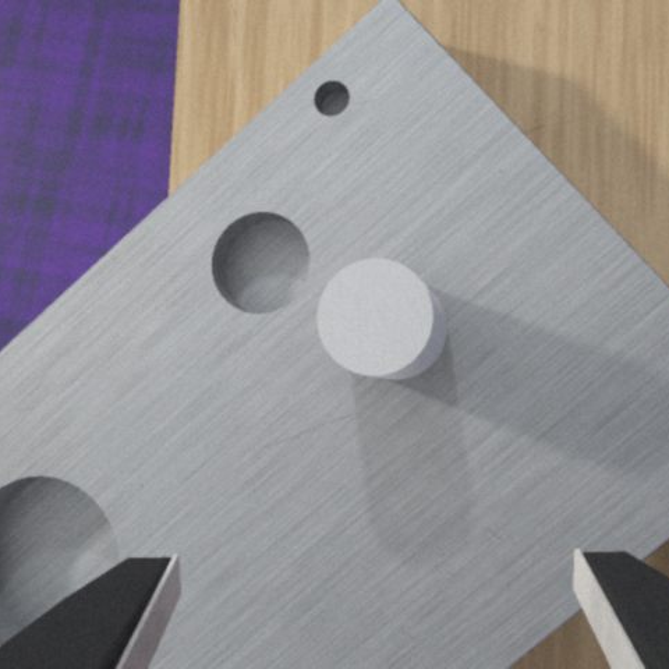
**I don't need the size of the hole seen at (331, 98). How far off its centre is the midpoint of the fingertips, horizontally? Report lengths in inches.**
4.2

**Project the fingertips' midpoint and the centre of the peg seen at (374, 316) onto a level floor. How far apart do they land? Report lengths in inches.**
1.8

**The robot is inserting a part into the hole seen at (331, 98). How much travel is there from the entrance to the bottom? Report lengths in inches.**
0.3

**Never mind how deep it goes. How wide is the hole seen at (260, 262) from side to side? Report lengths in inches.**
1.0

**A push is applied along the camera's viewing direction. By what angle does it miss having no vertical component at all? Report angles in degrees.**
75

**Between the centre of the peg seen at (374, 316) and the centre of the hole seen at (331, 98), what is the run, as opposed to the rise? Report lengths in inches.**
2.3

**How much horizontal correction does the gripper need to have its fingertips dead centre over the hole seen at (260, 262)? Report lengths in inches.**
2.9

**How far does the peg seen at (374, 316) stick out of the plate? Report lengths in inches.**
1.1

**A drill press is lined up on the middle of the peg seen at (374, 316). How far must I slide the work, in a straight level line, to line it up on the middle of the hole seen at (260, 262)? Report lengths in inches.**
1.5

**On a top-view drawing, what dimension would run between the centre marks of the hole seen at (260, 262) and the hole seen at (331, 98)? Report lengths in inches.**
1.7

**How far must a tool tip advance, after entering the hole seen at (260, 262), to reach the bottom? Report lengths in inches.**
0.4

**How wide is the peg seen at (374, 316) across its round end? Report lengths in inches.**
0.9

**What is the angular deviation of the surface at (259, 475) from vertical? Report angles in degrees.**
90

